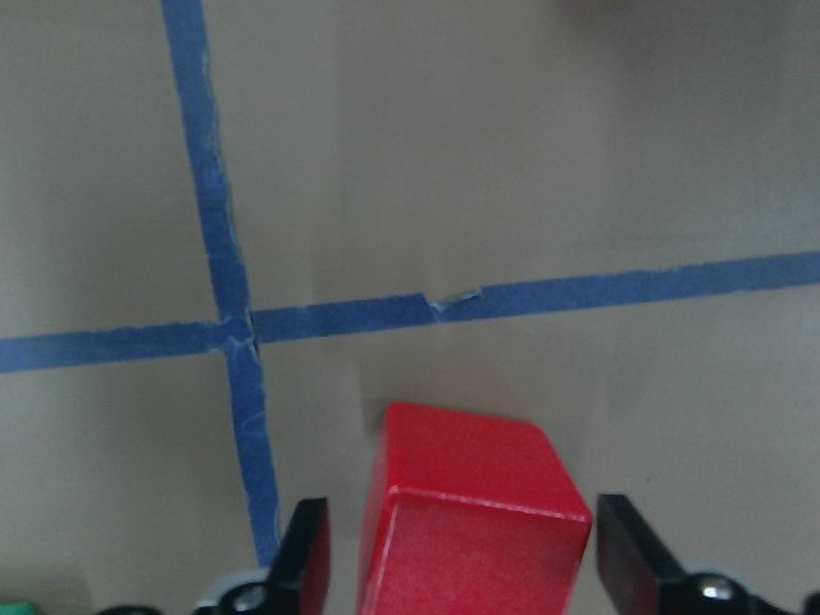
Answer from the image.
The depth of the red block near (479, 519) is 135 mm.
You point straight at the red block near (479, 519) after moving 3 mm to the right and 12 mm up.
